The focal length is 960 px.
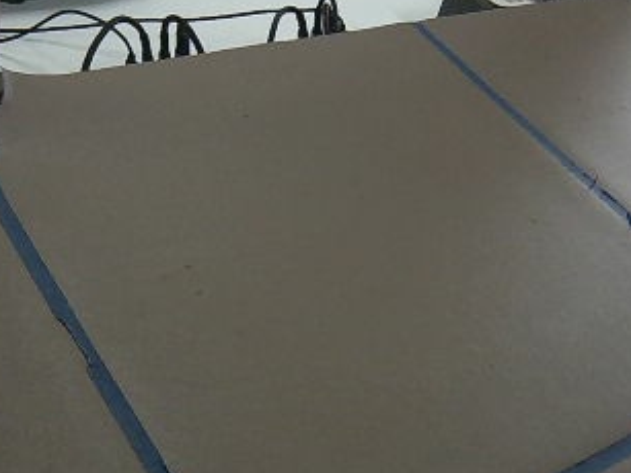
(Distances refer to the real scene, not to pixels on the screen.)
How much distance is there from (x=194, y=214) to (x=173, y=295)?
0.070 meters

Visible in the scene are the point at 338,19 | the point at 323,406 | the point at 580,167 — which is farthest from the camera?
the point at 338,19

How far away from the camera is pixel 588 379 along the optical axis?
554 millimetres

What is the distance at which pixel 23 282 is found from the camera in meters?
0.508

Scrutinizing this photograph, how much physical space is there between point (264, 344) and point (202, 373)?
0.041 metres

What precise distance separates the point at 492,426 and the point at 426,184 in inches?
7.99

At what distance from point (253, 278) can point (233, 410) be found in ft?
0.316

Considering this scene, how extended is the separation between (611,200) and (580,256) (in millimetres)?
78

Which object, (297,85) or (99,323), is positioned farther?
(297,85)

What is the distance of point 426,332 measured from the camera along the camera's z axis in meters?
0.552

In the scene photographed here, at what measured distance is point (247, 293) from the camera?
542 millimetres

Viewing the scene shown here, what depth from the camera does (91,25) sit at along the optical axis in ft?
2.885

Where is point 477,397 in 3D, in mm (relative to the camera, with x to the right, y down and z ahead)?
(89, 89, 524)

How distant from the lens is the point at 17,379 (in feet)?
1.515

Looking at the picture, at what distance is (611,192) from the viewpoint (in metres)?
0.705

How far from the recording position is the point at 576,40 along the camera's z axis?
0.873 m

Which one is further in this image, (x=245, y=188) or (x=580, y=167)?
(x=580, y=167)

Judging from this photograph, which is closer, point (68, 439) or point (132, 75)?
point (68, 439)

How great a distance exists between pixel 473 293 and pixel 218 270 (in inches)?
6.22

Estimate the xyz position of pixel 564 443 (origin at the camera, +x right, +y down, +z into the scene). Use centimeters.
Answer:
(13.3, 11.1, 51.4)

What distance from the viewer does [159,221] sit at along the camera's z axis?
1.867 ft

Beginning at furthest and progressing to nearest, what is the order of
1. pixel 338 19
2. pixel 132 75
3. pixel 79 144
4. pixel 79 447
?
1. pixel 338 19
2. pixel 132 75
3. pixel 79 144
4. pixel 79 447

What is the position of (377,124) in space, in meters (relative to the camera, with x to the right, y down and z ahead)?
(0.045, -0.082, 0.700)
